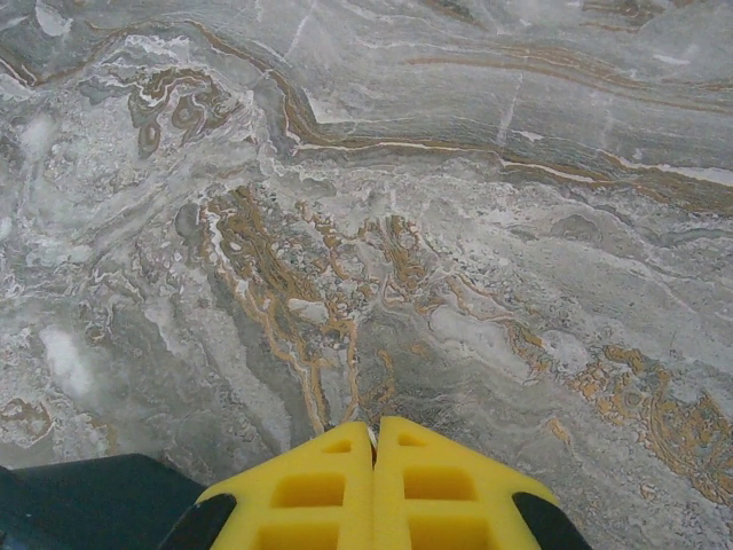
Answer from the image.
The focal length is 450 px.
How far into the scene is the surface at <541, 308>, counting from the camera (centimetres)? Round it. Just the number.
16
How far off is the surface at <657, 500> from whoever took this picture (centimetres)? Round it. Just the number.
14
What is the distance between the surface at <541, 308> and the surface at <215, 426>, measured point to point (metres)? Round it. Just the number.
0.12
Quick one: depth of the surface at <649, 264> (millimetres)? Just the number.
163
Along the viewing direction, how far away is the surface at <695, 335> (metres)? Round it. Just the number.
0.15
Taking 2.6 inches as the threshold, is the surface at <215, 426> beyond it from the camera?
Yep
